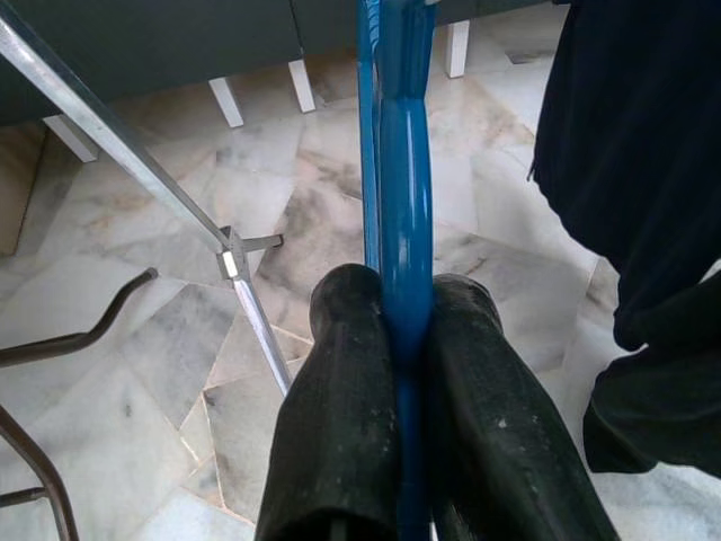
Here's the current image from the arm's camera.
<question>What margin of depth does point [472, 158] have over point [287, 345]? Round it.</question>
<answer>That's about 17 cm.</answer>
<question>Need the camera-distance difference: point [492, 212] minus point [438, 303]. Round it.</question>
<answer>By about 87 cm.</answer>
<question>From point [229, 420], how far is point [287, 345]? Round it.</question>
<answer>16 cm</answer>
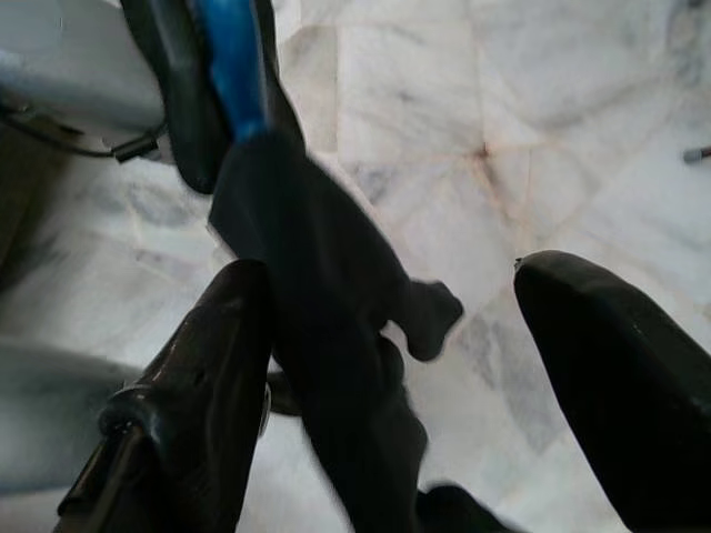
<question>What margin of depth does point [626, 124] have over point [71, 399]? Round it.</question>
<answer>That's about 64 cm.</answer>
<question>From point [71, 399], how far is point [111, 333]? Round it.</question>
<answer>65 cm</answer>
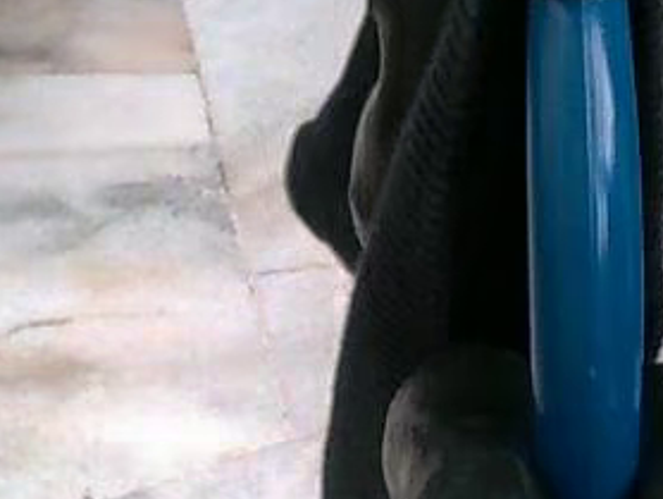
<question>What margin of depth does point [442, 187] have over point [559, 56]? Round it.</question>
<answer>That's about 2 cm.</answer>
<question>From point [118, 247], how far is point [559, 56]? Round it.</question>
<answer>97 cm</answer>
